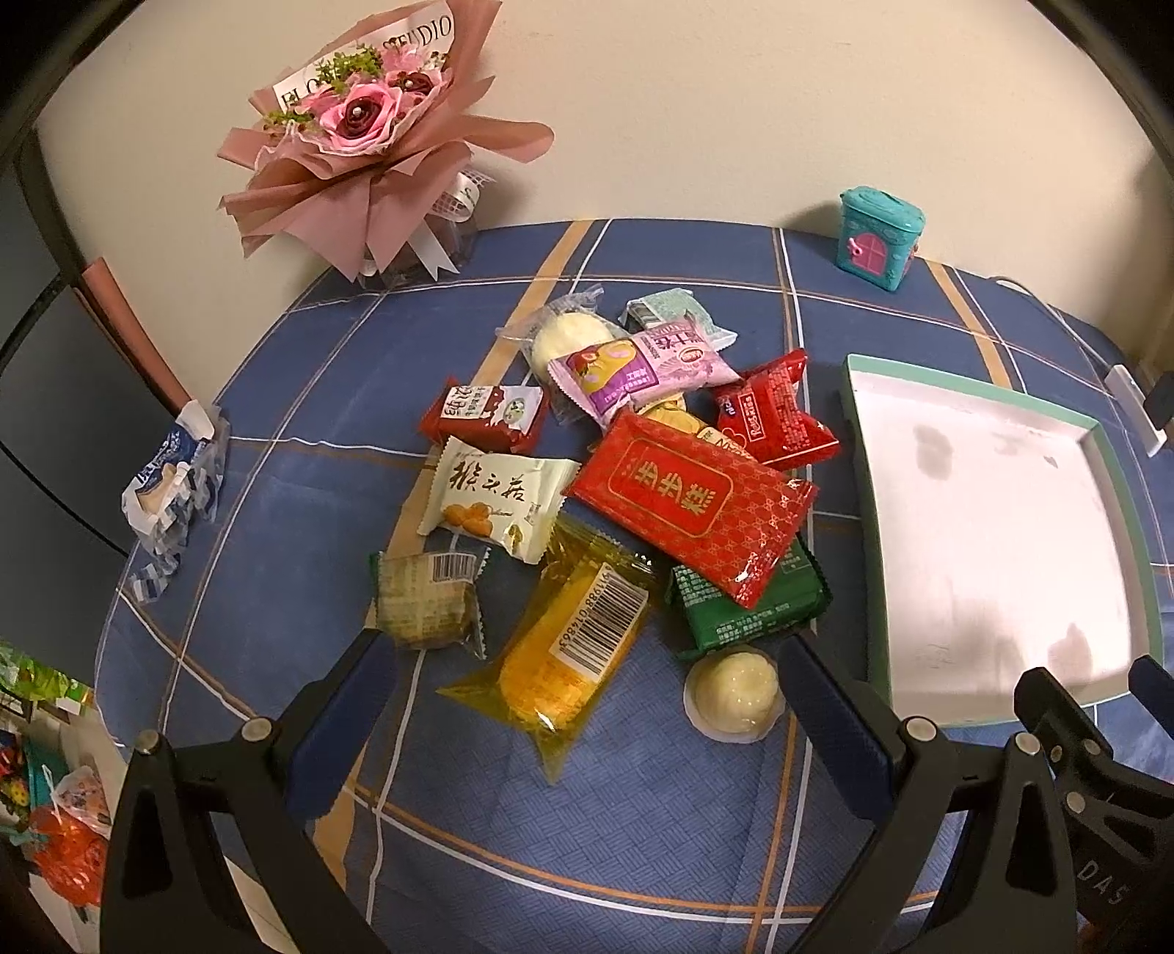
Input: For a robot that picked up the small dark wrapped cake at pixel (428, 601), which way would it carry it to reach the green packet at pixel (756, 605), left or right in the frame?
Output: right
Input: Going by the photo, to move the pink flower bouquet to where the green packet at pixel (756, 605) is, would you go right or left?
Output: right
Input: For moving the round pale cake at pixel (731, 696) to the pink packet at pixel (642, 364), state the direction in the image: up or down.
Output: up
